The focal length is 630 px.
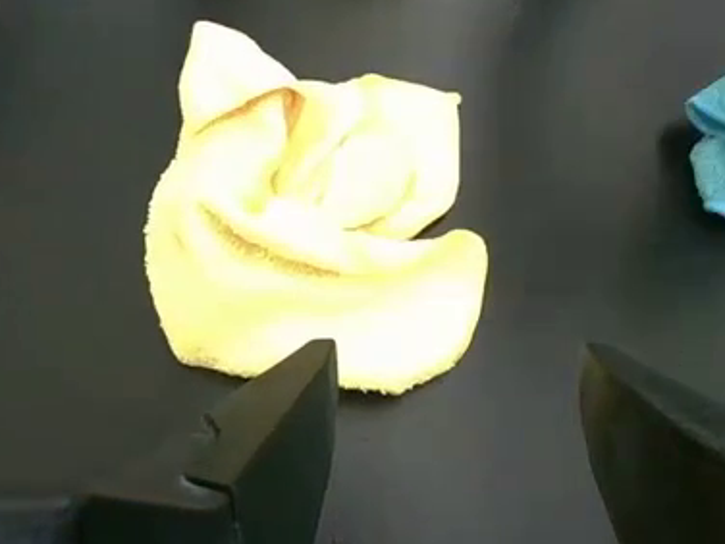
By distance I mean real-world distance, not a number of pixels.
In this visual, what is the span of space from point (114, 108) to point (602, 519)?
0.295m

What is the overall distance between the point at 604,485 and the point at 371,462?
0.584 ft

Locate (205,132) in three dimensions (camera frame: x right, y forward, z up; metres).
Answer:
(-0.068, 0.278, 0.062)

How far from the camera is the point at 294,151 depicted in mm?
283

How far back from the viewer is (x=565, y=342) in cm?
29.0

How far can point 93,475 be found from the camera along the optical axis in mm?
249

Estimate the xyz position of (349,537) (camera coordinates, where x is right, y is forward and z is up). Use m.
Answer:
(-0.004, 0.250, -0.105)

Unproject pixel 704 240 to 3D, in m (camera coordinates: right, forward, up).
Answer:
(0.183, 0.320, 0.017)

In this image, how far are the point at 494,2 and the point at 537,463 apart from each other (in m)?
0.266

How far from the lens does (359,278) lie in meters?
0.259

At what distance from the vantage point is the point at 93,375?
263 mm

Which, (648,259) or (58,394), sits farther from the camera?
(648,259)

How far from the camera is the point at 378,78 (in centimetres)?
32.7

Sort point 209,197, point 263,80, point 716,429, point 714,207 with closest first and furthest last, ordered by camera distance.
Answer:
point 716,429 < point 209,197 < point 263,80 < point 714,207

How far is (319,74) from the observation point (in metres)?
0.333

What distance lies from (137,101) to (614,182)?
0.821 ft

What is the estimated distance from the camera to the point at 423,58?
346 mm

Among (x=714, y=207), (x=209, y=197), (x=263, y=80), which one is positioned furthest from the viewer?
(x=714, y=207)

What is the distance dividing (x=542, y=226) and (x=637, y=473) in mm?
242

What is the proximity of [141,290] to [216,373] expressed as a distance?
50 millimetres

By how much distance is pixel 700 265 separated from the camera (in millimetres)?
314

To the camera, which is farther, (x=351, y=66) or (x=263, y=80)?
(x=351, y=66)

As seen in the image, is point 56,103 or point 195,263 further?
point 56,103
